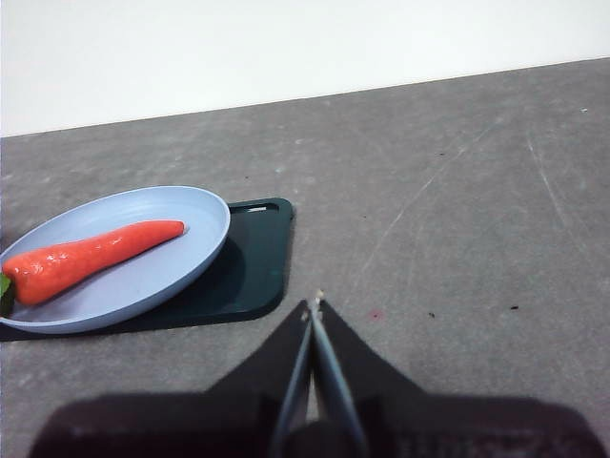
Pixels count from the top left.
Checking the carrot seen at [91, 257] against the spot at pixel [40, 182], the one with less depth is the carrot seen at [91, 257].
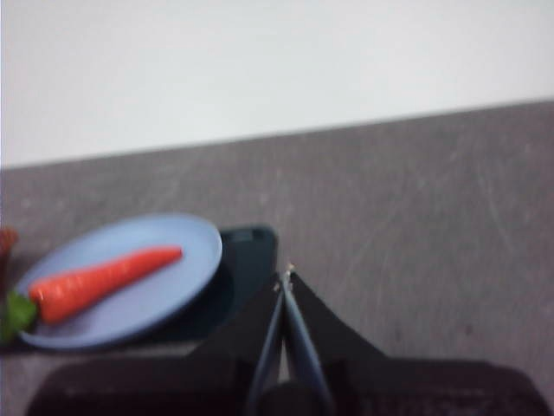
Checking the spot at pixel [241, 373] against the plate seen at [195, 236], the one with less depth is the spot at pixel [241, 373].
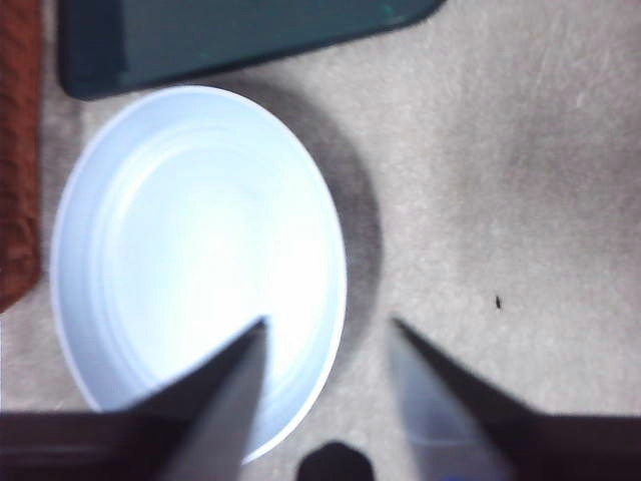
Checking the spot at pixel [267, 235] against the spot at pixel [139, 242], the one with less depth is the spot at pixel [267, 235].
